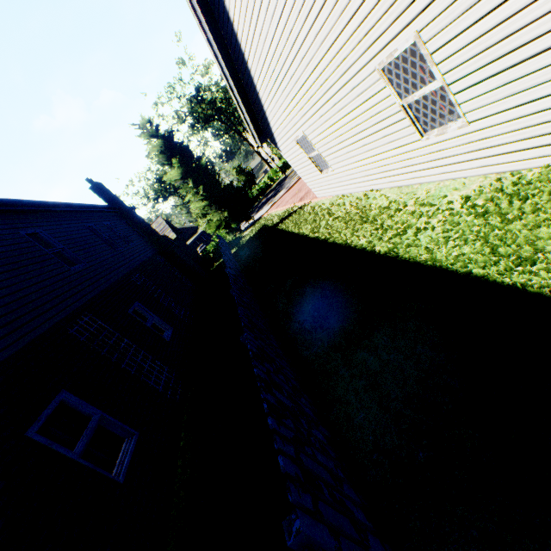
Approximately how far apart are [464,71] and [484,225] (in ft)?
6.94

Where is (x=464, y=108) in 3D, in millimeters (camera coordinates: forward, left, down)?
(4145, -2843, -2519)

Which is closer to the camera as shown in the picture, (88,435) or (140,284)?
(88,435)

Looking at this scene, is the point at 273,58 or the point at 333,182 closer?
the point at 273,58

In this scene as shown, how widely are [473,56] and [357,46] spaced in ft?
6.46

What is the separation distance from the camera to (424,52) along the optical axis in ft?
12.9

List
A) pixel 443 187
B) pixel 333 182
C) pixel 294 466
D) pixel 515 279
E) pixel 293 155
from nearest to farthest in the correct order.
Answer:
pixel 294 466
pixel 515 279
pixel 443 187
pixel 333 182
pixel 293 155

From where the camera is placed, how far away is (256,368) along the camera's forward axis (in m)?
3.18

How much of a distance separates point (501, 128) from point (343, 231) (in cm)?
361

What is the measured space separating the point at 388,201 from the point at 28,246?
940 cm

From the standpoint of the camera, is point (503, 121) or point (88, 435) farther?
point (88, 435)

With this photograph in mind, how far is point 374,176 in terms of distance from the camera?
7.48 meters

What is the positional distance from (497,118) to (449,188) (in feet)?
4.94

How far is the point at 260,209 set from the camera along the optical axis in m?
37.4

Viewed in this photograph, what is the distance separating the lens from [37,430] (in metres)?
4.00

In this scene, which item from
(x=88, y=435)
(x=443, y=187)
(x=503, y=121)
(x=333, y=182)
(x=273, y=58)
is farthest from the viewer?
(x=333, y=182)

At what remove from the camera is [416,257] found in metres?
4.53

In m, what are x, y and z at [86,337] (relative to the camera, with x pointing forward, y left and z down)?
(6.27, 4.30, 1.42)

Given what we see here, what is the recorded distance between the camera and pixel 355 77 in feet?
17.3

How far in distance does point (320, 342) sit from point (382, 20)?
5033 millimetres

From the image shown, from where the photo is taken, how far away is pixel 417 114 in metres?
5.54

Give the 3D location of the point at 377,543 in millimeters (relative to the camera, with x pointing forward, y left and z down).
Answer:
(2100, -778, 2044)

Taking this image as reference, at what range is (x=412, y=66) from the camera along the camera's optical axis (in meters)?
4.61
